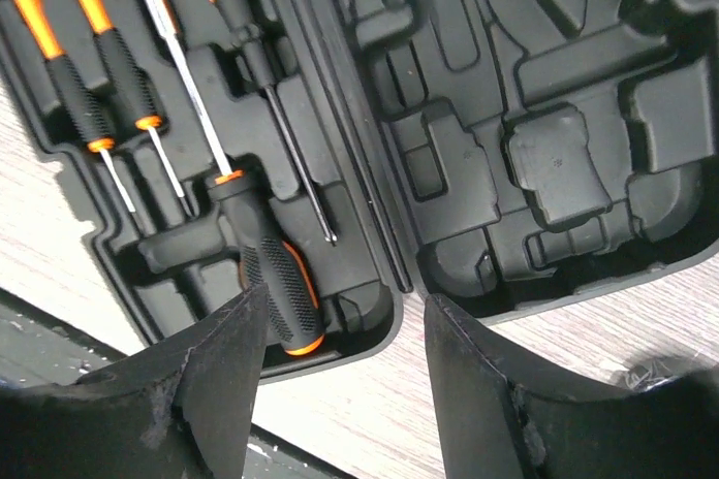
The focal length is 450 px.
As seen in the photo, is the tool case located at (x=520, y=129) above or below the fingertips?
above
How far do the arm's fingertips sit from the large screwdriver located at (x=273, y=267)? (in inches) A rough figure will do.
3
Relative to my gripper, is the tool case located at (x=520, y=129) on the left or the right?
right
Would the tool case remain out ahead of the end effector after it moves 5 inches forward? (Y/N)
N
